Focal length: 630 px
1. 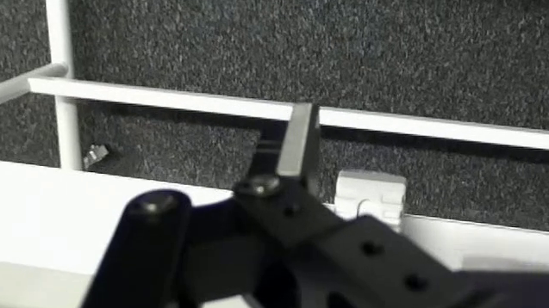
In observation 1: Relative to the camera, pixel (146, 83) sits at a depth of 1.291 meters.
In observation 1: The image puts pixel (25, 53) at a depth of 1.325 meters.
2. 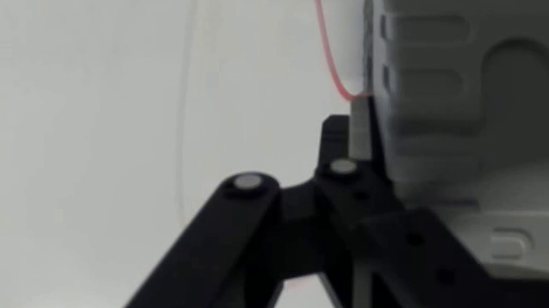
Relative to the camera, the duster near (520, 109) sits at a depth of 0.128 meters.
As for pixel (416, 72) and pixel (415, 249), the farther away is pixel (416, 72).
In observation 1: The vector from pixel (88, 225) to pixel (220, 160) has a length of 0.717 meters.
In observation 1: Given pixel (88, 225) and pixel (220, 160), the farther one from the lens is pixel (220, 160).
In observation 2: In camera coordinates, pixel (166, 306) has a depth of 0.095 meters.
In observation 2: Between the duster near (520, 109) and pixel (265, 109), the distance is 0.088 meters.
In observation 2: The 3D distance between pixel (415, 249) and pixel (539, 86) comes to 0.056 meters.
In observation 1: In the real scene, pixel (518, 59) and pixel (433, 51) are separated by 0.151 meters, point to point.
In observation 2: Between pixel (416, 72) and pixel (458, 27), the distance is 0.014 meters.
